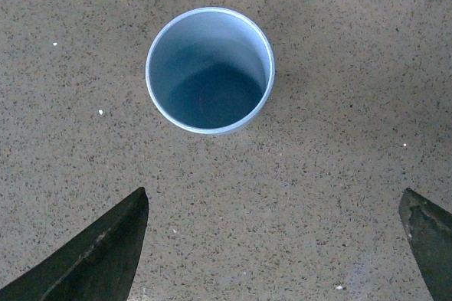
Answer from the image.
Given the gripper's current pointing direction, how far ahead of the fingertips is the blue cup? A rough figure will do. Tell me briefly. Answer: Around 0.18 m forward.
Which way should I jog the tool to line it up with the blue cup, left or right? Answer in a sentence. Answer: It's left for the blue cup.
